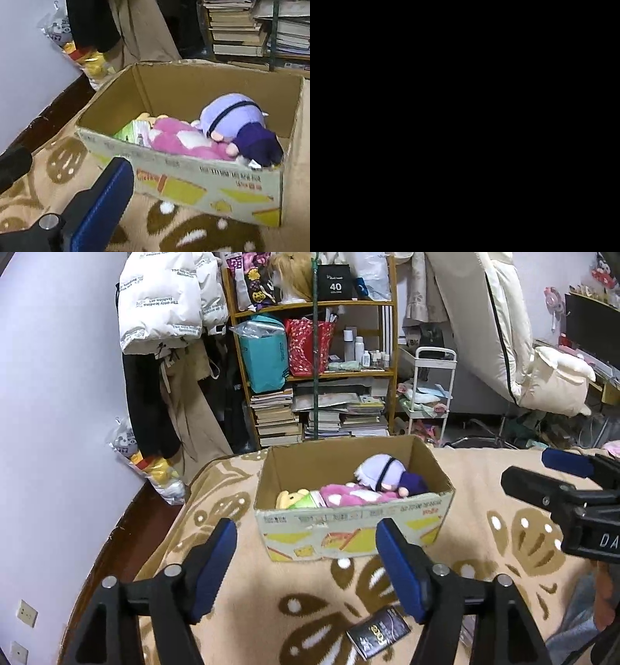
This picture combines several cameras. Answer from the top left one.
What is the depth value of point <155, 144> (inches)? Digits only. 12.4
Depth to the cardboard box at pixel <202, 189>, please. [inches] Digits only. 11.4
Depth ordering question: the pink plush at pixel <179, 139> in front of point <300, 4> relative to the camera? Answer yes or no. Yes
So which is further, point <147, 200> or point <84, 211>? point <147, 200>
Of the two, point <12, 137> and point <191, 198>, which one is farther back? point <12, 137>
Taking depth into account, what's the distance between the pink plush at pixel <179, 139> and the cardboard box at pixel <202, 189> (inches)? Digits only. 2.4
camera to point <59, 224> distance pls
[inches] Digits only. 3.2
